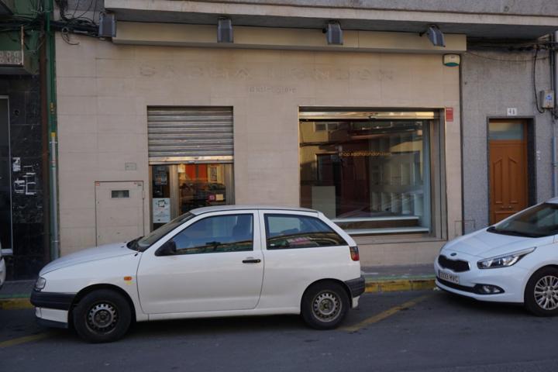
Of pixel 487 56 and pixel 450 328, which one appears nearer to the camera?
pixel 450 328

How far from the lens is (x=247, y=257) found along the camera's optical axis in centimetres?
643

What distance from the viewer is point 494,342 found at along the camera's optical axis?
20.2 ft

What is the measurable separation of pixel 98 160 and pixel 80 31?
2.34m

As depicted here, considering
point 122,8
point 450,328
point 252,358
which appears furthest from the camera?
point 122,8

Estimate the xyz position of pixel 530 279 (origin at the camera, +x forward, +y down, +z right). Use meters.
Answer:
(7.20, 1.24, 3.34)

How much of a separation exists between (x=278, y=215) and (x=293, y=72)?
4.71 meters

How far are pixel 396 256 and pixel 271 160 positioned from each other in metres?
3.19

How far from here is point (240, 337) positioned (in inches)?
255

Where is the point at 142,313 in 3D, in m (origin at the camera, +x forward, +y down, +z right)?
(6.23, 1.47, -1.57)

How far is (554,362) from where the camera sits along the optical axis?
17.8 ft

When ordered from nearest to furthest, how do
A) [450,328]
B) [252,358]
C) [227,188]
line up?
[252,358] → [450,328] → [227,188]

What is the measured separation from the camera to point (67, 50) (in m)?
9.79

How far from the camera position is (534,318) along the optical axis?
7.16m

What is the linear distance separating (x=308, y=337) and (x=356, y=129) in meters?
6.09

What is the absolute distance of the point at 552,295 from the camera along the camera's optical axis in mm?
7254

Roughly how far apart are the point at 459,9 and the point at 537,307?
576 cm

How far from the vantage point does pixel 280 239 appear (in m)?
6.67

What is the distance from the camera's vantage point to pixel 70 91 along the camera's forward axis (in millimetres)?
9805

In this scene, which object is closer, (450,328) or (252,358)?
(252,358)

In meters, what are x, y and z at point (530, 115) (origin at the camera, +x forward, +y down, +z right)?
(11.68, -1.53, 5.43)

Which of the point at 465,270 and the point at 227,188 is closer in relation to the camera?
the point at 465,270

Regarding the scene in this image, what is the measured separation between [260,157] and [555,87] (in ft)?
21.7
